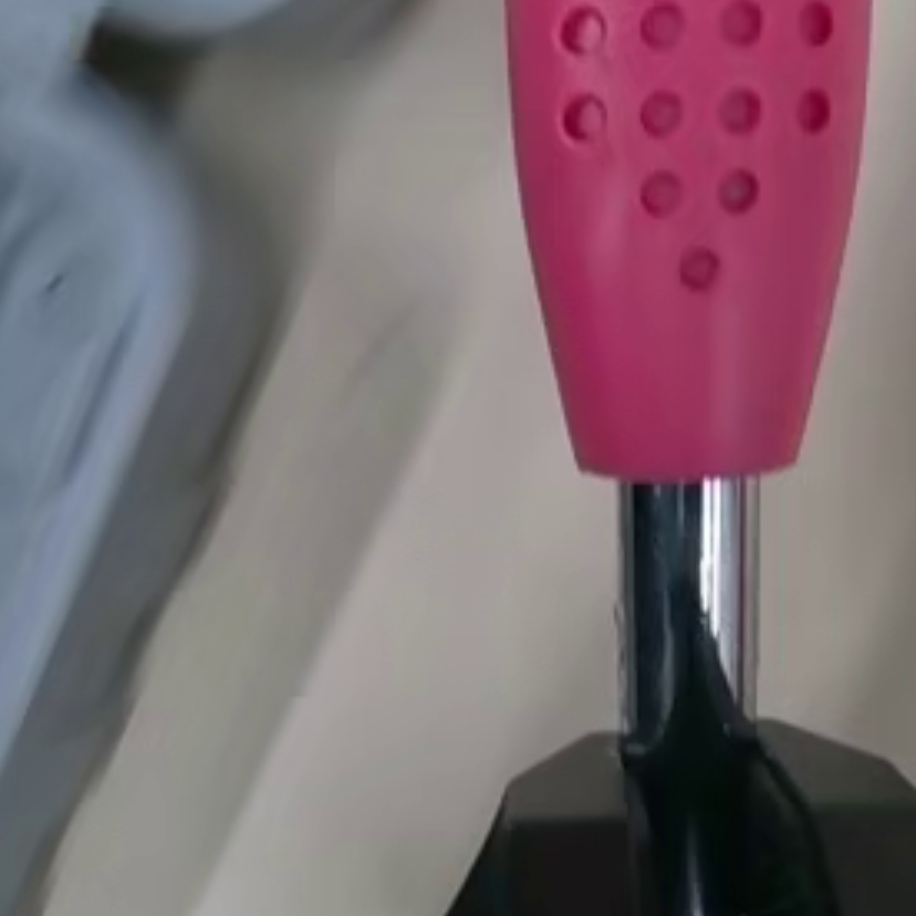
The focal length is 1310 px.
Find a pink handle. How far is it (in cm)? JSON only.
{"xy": [682, 147], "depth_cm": 7.9}
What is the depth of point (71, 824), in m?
0.140
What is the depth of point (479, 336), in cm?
12.0
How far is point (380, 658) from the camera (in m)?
0.128
